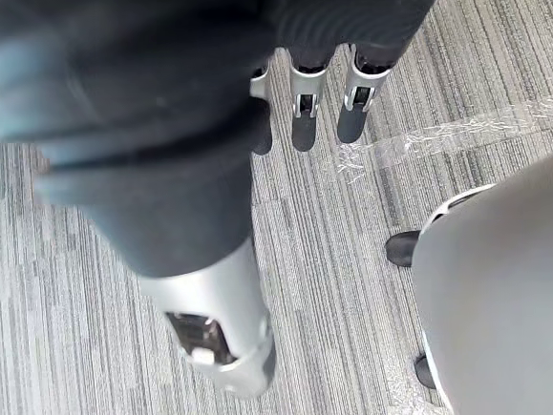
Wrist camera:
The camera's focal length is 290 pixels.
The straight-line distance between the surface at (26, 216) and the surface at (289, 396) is 0.935 m.
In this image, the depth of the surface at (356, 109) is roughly 0.162 m.
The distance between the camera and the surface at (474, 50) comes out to 0.556 m.
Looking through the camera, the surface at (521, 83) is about 0.528 m away.
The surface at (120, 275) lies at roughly 0.757 m from the camera.
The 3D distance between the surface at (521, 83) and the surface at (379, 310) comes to 0.481 m.
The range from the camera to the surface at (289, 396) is 0.594 m.
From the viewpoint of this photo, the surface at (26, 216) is 0.892 m away.
